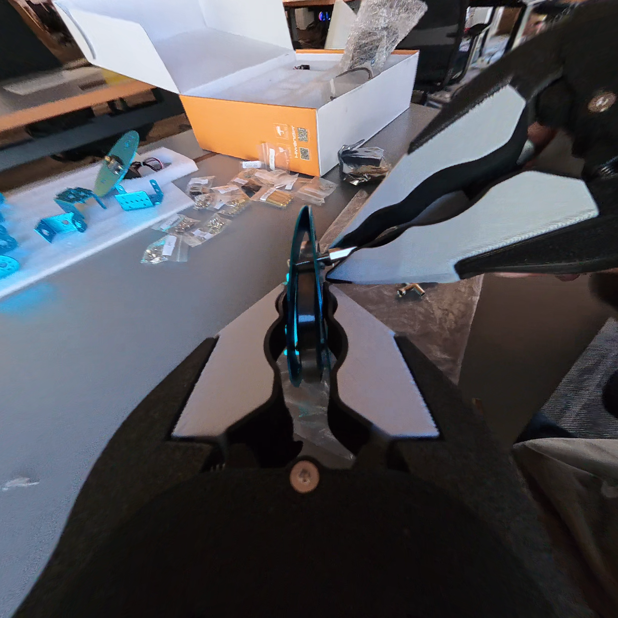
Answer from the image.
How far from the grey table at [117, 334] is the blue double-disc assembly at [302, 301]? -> About 8.9 inches
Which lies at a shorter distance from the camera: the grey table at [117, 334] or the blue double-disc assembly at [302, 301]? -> The blue double-disc assembly
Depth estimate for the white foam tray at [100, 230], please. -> About 14.0 inches
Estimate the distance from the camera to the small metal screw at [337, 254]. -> About 5.4 inches
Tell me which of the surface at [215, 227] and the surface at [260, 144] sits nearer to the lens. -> The surface at [215, 227]
